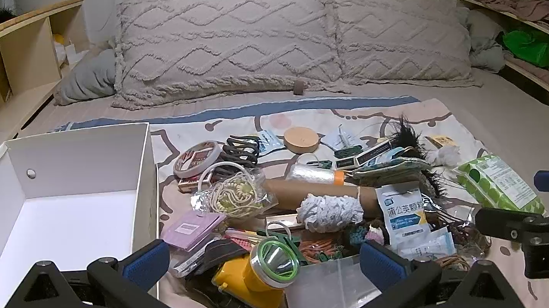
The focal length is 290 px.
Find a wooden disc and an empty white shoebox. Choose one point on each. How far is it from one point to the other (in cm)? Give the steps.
Wooden disc: at (302, 140), depth ≈ 53.1 cm
Empty white shoebox: at (72, 214), depth ≈ 37.2 cm
Difference across the image ≈ 38.6 cm
Depth difference = 53.1 - 37.2 = 15.9 cm
Straight-line distance = sqrt(difference across the image^2 + depth difference^2) = sqrt(38.6^2 + 15.9^2) = 41.7 cm
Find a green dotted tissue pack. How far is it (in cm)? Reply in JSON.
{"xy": [501, 181], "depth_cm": 37.4}
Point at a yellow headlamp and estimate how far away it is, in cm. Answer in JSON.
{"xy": [261, 273], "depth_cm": 24.4}
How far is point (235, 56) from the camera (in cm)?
72.4
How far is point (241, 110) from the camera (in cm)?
63.3
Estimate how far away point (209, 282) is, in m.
0.285
